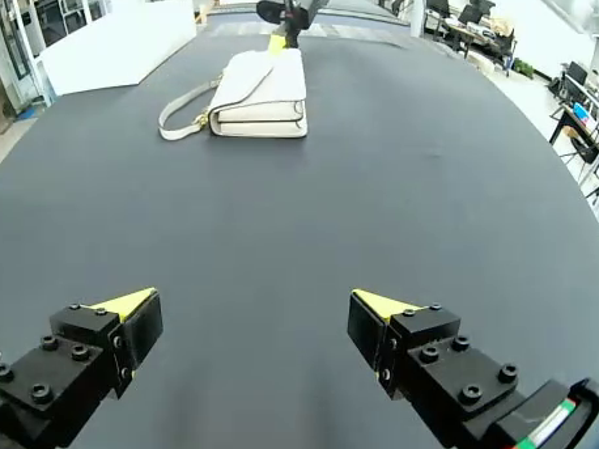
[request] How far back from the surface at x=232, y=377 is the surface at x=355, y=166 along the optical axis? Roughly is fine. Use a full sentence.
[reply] The extra depth of the surface at x=355, y=166 over the surface at x=232, y=377 is 160 millimeters.
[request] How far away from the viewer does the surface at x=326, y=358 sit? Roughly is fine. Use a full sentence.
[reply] The camera sees the surface at x=326, y=358 at a depth of 215 millimeters.
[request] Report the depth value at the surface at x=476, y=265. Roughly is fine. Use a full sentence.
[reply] Looking through the camera, the surface at x=476, y=265 is about 277 millimeters away.
